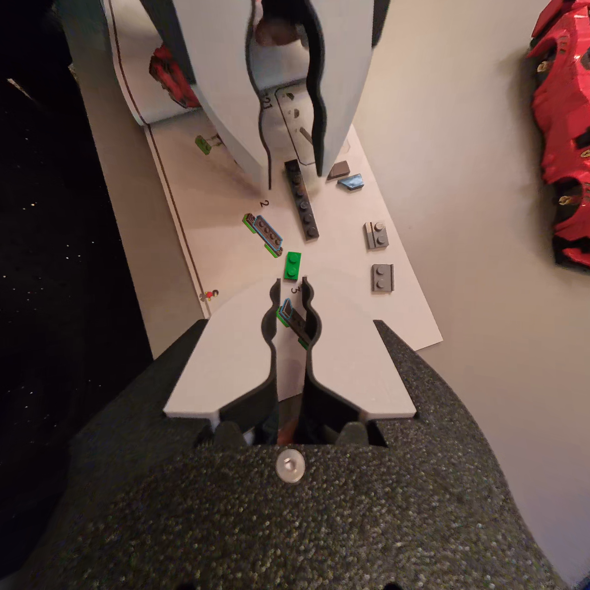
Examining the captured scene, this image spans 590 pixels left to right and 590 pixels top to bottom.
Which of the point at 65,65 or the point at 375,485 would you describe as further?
the point at 65,65

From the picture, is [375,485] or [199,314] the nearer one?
[375,485]

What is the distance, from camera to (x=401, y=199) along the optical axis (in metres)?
0.155

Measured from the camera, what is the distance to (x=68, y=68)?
189 millimetres

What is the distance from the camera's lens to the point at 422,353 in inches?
5.69

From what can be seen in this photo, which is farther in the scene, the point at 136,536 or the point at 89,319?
the point at 89,319

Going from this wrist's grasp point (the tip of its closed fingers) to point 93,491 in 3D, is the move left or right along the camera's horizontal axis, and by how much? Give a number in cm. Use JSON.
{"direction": "left", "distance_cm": 3.8}

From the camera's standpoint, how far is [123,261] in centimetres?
16.5

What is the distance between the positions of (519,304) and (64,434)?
11.64 inches

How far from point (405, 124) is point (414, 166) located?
30 millimetres

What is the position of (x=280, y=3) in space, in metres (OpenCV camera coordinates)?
(-0.007, -0.132, 0.112)

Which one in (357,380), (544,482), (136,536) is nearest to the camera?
(136,536)

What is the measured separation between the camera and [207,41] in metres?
0.089

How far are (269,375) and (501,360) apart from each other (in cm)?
14.7

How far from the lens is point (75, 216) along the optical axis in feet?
0.529

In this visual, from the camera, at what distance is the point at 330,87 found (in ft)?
0.354

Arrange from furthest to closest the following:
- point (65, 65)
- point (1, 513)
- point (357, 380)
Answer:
point (65, 65), point (1, 513), point (357, 380)

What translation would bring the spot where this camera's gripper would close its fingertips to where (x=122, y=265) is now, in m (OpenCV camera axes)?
(-0.113, -0.011, 0.020)

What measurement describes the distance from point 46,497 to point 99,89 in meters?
0.285

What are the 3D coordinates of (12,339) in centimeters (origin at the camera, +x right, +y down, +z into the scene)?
(-16.3, 2.6, 14.3)

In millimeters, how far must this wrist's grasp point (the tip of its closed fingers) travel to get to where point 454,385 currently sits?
112

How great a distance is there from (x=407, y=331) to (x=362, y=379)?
8.6cm

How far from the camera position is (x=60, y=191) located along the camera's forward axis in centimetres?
16.2

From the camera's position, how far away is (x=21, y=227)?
0.154 meters

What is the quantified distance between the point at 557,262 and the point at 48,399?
1.059 ft

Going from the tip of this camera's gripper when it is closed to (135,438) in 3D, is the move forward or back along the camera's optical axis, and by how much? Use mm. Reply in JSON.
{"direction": "back", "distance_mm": 87}

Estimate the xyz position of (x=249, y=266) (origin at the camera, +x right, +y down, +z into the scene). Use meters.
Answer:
(-0.027, -0.017, 0.149)
